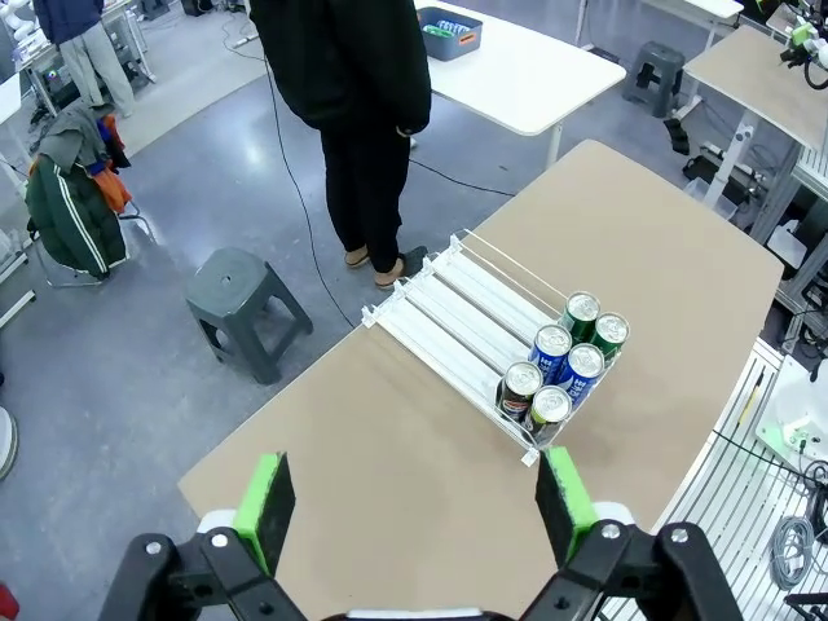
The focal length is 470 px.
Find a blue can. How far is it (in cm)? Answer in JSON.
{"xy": [582, 369], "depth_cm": 59.6}
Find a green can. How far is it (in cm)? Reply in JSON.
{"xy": [582, 309], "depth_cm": 64.6}
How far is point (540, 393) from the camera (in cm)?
59.7
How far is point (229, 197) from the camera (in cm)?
233.9
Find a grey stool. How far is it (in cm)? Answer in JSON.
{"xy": [234, 285], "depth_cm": 147.4}
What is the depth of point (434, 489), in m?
0.66
